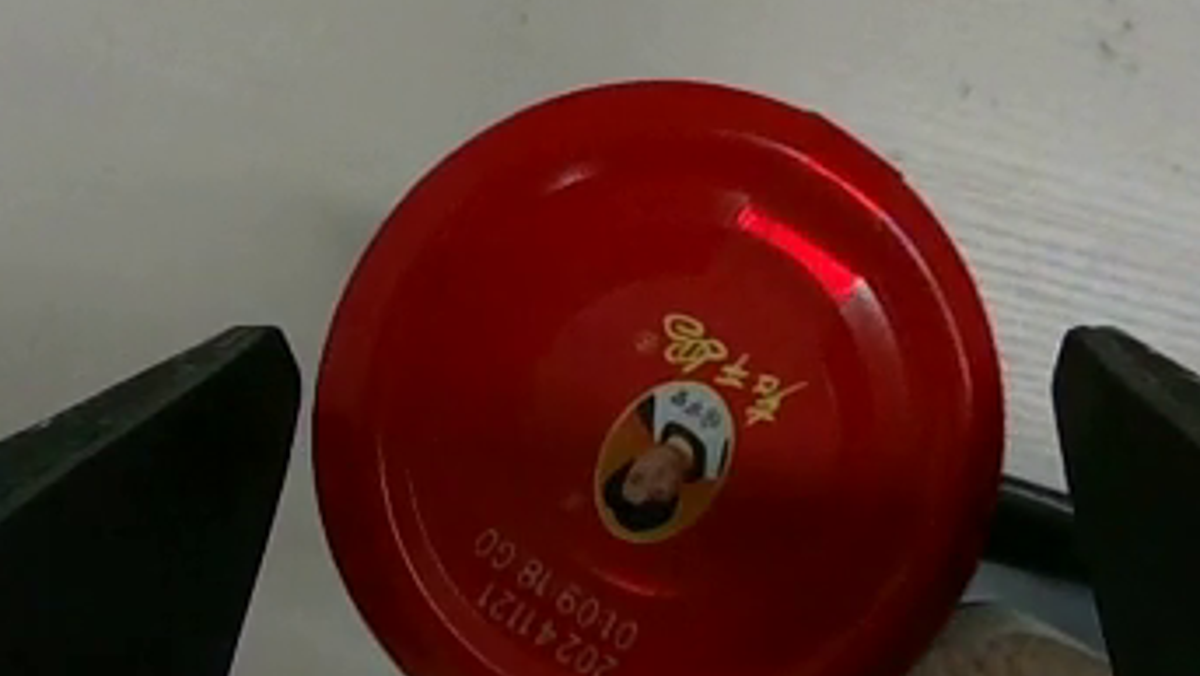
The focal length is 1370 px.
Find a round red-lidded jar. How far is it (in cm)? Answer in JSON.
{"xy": [655, 425], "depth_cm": 12.7}
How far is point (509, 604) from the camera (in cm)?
12.4
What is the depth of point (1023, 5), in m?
0.278
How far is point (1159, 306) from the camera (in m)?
0.276
